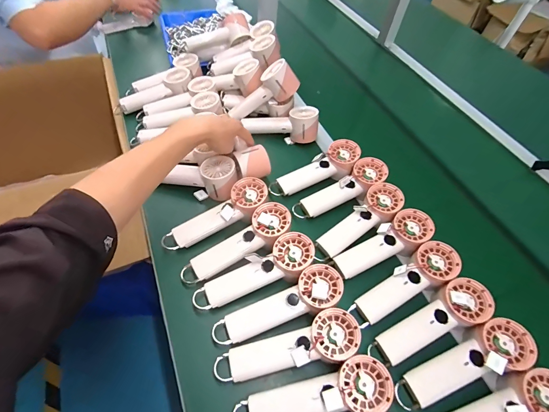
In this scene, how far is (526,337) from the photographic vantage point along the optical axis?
391 millimetres

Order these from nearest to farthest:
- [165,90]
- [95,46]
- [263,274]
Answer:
[263,274], [165,90], [95,46]

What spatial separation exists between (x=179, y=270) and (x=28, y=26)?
761mm

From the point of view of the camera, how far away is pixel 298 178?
22.62 inches

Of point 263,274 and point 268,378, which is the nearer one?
point 268,378

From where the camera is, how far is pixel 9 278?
0.234m

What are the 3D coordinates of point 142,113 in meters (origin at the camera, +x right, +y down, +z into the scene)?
(-0.299, -0.209, 0.665)

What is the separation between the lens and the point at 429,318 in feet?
1.392

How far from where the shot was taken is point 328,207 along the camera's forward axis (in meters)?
0.557

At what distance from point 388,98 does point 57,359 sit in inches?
58.17

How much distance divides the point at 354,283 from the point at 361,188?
18.1 cm

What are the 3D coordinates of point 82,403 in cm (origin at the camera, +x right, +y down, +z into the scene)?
(-61.7, 63.7, 94.2)

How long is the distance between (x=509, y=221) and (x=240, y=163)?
73.5cm

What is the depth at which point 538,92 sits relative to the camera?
4.820 feet

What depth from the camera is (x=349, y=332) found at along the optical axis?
15.37 inches

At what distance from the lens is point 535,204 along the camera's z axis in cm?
72.0

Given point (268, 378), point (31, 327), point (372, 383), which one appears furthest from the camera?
point (268, 378)

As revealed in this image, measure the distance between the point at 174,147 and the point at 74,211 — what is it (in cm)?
14.6

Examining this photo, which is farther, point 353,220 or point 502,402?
point 353,220

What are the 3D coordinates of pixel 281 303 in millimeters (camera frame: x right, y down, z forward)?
(10, 144, 432)

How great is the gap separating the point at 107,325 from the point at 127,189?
0.897m

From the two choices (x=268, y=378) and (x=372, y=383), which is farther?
(x=268, y=378)

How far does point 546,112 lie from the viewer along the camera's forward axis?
1440 mm
